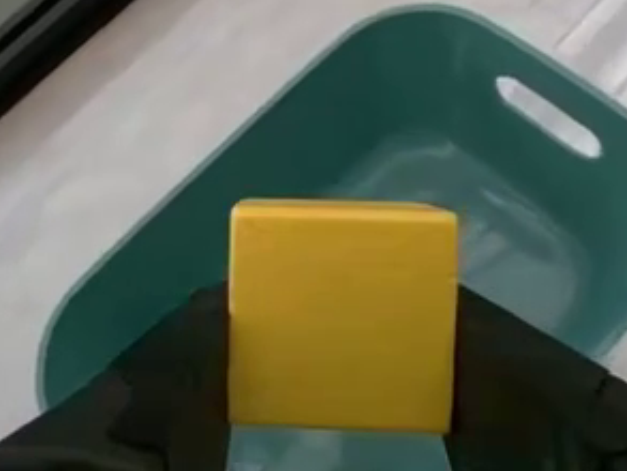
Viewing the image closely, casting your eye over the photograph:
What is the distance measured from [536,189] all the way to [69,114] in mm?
181

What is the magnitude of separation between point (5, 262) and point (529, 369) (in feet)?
0.753

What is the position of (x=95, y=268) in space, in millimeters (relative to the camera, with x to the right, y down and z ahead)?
(-59, 9, 184)

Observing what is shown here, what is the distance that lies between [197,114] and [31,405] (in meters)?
0.124

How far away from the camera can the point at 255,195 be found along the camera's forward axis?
8.34 inches

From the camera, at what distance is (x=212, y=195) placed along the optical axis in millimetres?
197

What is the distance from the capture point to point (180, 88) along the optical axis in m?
0.272

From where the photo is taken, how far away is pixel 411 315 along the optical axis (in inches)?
3.56

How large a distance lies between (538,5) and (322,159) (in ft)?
0.353

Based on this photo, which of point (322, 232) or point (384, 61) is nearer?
point (322, 232)

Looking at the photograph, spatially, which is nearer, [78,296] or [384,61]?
[78,296]

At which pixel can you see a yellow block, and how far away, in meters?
(341, 313), 0.090 meters

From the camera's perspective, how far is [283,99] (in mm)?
192

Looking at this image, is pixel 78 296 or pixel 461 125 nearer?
pixel 78 296

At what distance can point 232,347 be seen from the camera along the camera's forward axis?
3.58 inches

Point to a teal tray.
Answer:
(411, 193)

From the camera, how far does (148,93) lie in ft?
0.899

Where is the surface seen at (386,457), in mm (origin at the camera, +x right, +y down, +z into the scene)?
(21, 66, 213)

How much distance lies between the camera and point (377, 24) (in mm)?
195
